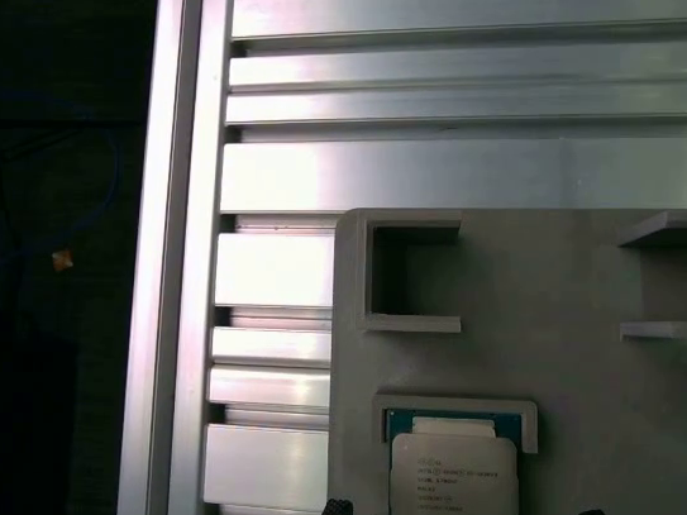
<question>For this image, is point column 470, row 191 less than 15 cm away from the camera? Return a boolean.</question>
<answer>false</answer>
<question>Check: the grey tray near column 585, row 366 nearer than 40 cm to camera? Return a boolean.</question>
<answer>true</answer>
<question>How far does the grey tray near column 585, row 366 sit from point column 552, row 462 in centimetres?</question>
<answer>3.7</answer>
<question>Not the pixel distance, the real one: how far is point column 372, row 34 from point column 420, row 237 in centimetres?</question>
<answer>9.5</answer>
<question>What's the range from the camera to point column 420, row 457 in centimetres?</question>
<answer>17.4</answer>
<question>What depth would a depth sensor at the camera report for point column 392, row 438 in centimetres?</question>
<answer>17.9</answer>
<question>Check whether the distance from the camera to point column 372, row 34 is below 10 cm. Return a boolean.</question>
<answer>false</answer>
